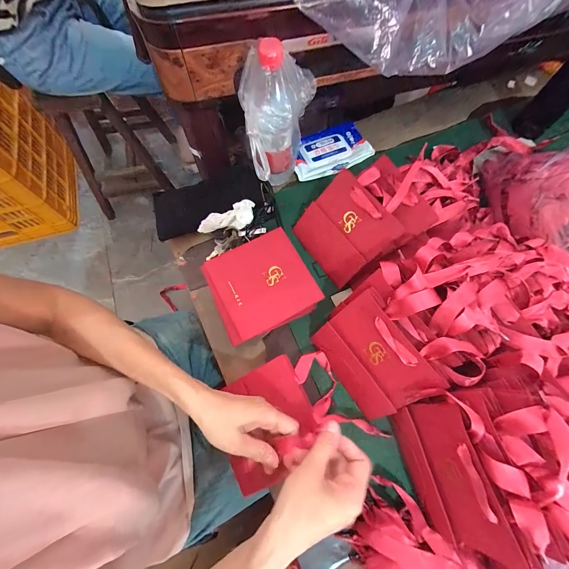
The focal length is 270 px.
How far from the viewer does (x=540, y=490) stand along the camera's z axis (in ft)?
0.79

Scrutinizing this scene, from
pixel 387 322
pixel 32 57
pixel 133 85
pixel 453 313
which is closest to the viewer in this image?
pixel 453 313

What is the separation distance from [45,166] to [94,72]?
49.9 cm

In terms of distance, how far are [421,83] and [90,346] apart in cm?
68.2

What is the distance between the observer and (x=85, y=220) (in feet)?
3.36

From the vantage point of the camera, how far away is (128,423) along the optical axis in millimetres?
335

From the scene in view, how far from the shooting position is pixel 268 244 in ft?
1.44

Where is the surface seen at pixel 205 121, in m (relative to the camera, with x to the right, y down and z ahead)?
(-0.134, -0.276, 0.465)

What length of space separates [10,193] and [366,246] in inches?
41.81

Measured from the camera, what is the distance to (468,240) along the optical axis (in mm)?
370

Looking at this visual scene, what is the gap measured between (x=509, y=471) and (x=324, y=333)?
229 millimetres

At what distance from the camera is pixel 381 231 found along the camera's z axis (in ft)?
1.35

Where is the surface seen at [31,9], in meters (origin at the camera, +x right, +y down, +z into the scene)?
(-0.516, -0.560, 0.559)

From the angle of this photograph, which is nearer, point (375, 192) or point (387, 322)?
point (387, 322)

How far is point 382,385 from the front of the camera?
358mm

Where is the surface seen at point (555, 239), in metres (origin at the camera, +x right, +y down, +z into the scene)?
(0.385, -0.064, 0.389)

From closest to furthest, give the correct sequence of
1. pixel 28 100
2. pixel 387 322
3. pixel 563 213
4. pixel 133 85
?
pixel 387 322
pixel 563 213
pixel 133 85
pixel 28 100

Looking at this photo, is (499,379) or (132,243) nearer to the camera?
(499,379)

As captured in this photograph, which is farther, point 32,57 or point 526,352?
point 32,57

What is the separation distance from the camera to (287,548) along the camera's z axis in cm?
24.9

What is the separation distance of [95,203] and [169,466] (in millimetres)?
1006

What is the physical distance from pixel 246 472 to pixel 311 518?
0.10 meters

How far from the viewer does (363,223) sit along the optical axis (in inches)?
16.72
